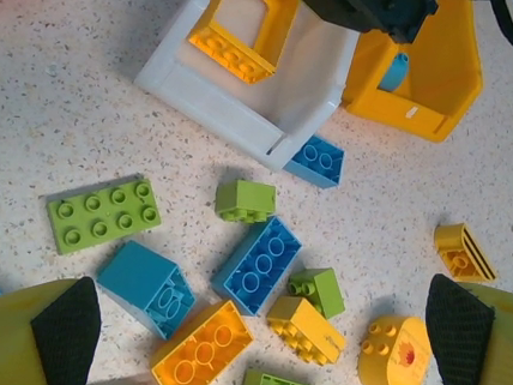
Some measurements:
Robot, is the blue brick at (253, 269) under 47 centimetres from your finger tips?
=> yes
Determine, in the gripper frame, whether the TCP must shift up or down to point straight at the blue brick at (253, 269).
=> down
